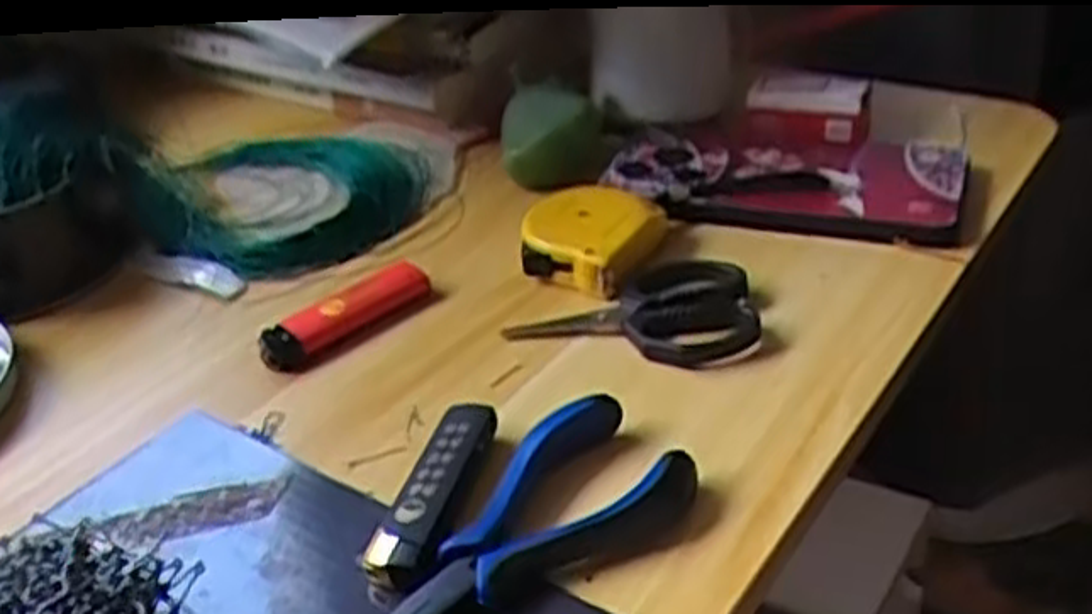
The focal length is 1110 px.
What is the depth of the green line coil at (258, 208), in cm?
55.2
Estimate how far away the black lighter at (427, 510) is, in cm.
36.3
